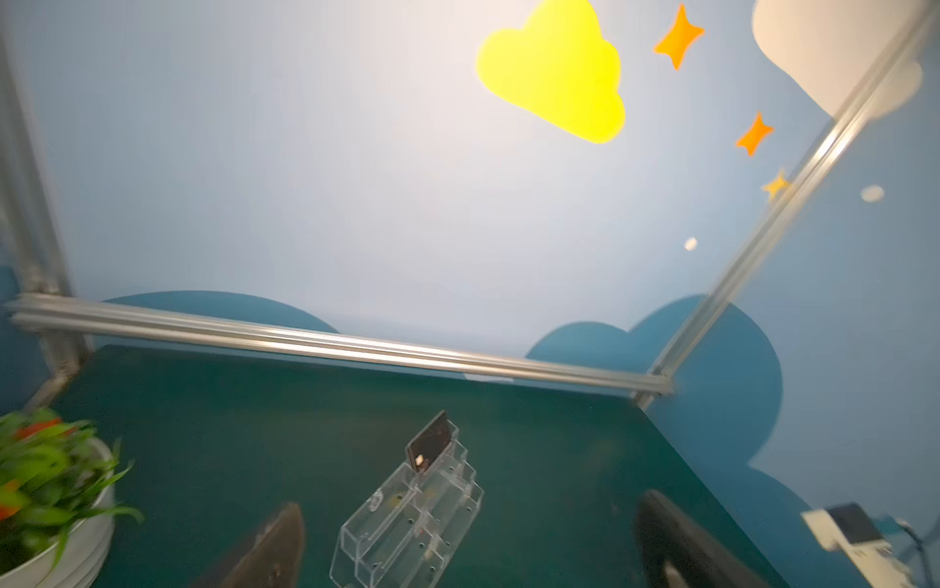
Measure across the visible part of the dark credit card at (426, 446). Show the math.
Physical size ≈ 7.3 cm
Opposite edges: (409, 464), (448, 425)
Apparent size = √((448 - 409)² + (464 - 425)²) = 55 px
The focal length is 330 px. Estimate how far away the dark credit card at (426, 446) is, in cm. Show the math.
Depth = focal length × physical size / apparent size = 330 × 7.3 / 55 = 43.8 cm
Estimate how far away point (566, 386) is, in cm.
78.1
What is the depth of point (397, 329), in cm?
62.3
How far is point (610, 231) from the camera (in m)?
0.617
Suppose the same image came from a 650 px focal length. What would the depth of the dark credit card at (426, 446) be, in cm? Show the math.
Depth = focal length × physical size / apparent size = 650 × 7.3 / 55 = 86.3 cm
